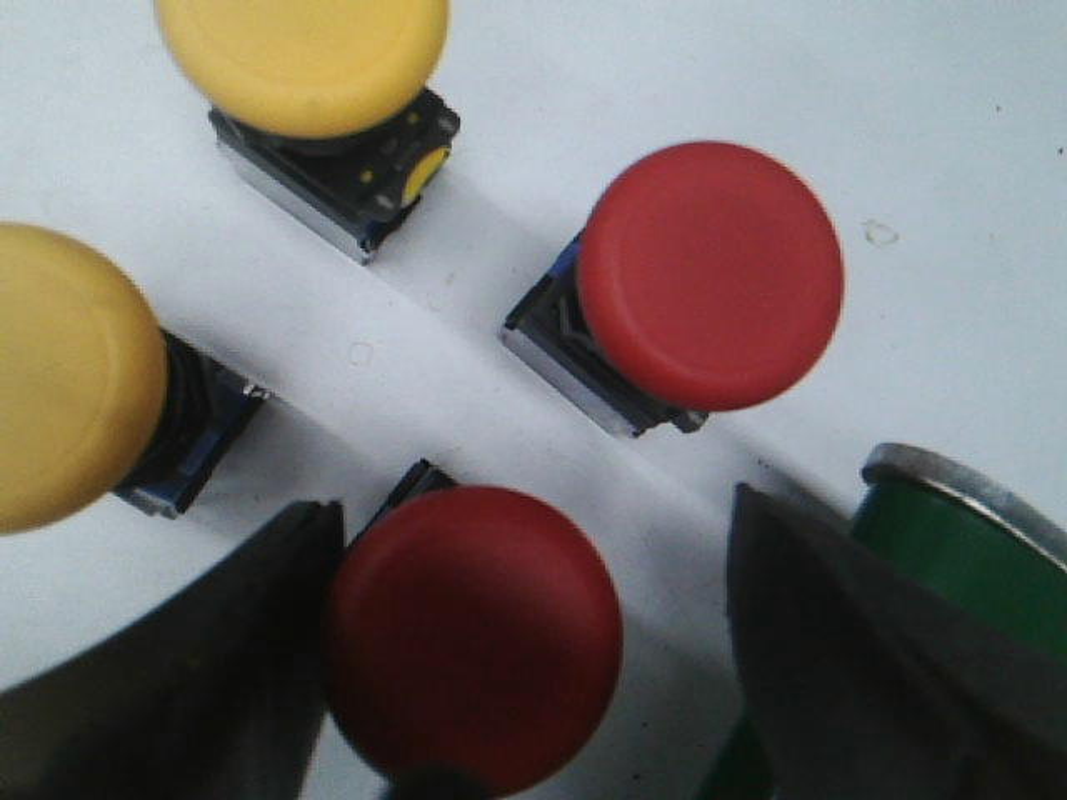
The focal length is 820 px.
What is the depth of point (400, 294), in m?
0.181
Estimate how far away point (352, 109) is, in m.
0.109
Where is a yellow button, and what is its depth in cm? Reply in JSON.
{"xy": [59, 392], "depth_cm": 9.8}
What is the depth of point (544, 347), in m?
0.157
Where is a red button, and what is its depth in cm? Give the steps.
Position in the image: (470, 630)
Opposite edges: (324, 635), (622, 635)
Size in the image = 622 - 324 = 298 px
Real size ~ 3.8 cm
Depth = focal length * real size / size in the image = 820 * 3.8 / 298 = 10.5 cm
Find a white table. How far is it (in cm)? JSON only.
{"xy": [934, 100], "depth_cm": 20.9}
